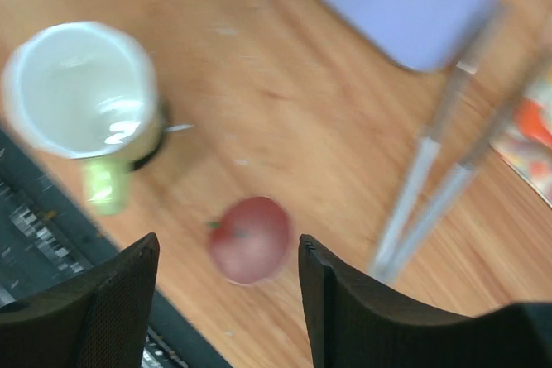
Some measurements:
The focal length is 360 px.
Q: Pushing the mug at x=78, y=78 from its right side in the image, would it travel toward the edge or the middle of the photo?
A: the edge
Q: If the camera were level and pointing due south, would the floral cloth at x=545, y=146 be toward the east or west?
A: west
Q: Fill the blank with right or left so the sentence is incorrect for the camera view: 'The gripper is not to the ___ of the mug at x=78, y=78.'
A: right
